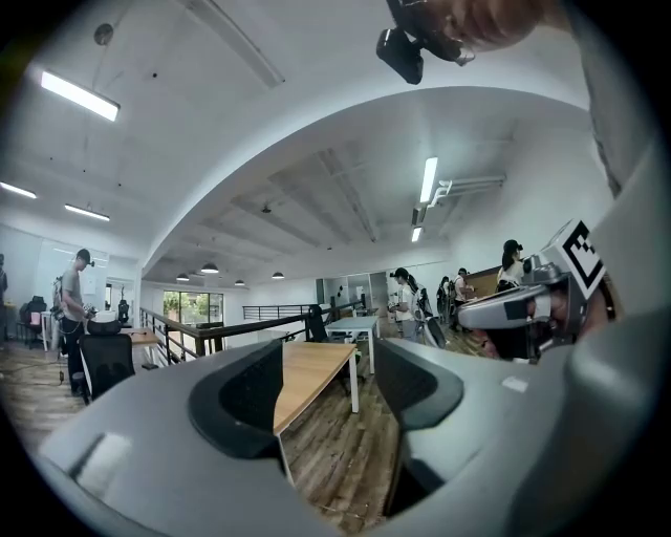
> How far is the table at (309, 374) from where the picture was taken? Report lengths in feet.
Around 2.9 feet
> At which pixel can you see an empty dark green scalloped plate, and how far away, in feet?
Not visible
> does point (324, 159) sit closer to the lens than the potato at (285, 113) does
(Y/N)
Not in this picture
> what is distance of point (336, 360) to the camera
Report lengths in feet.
Around 3.6 feet
